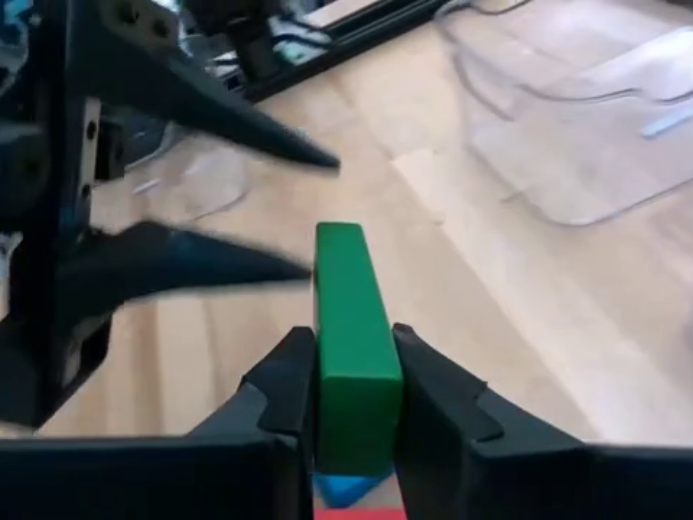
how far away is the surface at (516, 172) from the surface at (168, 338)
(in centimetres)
30.4 cm.
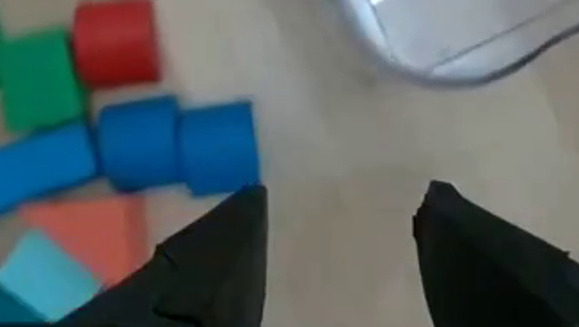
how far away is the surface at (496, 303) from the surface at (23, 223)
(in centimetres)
22.2 cm.
